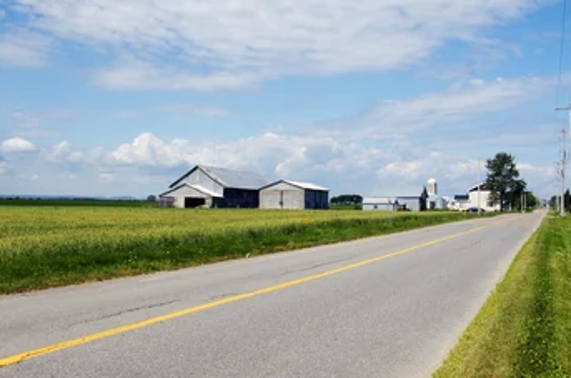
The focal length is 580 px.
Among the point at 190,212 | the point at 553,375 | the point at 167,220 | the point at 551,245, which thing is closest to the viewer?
the point at 553,375

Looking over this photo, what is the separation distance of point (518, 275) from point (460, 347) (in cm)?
666

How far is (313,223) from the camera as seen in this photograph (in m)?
33.2

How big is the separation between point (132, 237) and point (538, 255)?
539 inches

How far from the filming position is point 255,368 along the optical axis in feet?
19.3

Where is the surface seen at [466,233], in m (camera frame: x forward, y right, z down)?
(31.16, 10.06, 2.51)

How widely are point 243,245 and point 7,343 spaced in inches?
549

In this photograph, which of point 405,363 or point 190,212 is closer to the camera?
point 405,363

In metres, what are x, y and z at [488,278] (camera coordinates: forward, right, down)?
(13.33, 4.83, 2.14)

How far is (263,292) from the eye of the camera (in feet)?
35.2

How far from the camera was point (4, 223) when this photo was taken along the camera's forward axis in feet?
108

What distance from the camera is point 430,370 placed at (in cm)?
606

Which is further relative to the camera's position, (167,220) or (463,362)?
(167,220)

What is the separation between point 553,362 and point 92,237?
17.6 m

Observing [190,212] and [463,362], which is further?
[190,212]

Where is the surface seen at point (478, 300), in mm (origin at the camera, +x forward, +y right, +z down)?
(10358, 3561, 2061)

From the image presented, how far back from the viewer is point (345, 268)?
14.7 m

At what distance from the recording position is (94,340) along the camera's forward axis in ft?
22.8

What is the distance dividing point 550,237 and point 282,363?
24465 millimetres

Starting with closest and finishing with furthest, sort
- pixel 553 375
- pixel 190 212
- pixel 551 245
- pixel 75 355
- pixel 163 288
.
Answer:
pixel 553 375, pixel 75 355, pixel 163 288, pixel 551 245, pixel 190 212

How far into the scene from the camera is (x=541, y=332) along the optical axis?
6.89m

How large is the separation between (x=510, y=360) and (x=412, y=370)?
1026mm

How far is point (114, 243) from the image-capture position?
18212 mm
